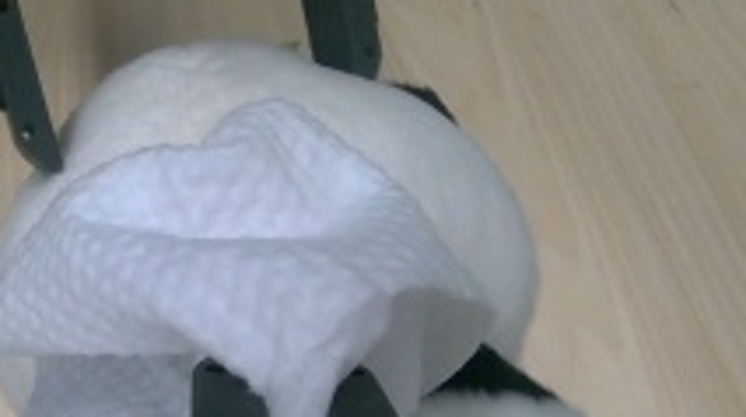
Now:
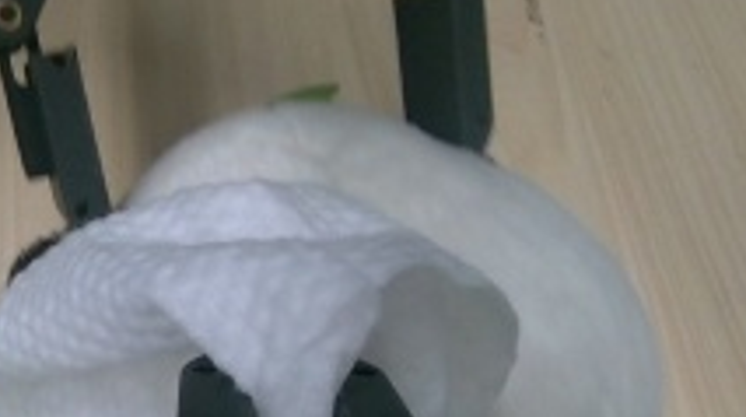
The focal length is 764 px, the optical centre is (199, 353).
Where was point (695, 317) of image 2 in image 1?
[627, 230]
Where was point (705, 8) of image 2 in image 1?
out of view
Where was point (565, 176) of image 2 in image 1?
[503, 120]
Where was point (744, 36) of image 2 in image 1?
out of view
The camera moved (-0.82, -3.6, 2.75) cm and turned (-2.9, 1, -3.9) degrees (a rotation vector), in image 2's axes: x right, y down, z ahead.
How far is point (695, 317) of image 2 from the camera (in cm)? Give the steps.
In image 1: (627, 230)
Lens distortion: small
Corrected for the turn = (627, 230) rotated by (2.9, -1, 3.9) degrees = (622, 220)
Parallax in y = 220 − 317 = -97 px
Pixels from centre = 220 − 353 = -133 px
Depth = (focal length × move down − pixels from centre × move ahead) / parallax = (764 × (-3.6) − (-133) × 2.75) / (-97) = (-2750.4 − (-365.75)) / (-97) = -2384.65 / (-97) = 24.6 cm
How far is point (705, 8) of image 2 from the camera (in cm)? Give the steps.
In image 1: out of view, so can't triangulate
Estimated depth ≈ 29.9 cm
